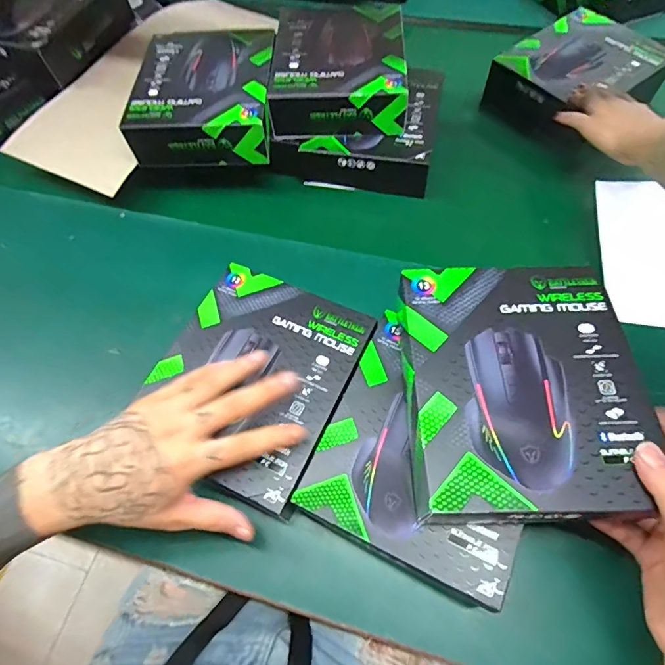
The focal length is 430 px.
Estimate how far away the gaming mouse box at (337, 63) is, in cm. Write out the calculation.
Edges: (270, 71), (407, 71)
Actual span: about 17.1 cm
Span in pixels = 407 - 270 = 137 px
Depth = focal length * actual span / span in pixels = 430 * 17.1 / 137 = 53.7 cm
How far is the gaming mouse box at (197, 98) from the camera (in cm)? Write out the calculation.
Edges: (119, 124), (268, 124)
Actual span: about 18.1 cm
Span in pixels = 268 - 119 = 149 px
Depth = focal length * actual span / span in pixels = 430 * 18.1 / 149 = 52.2 cm
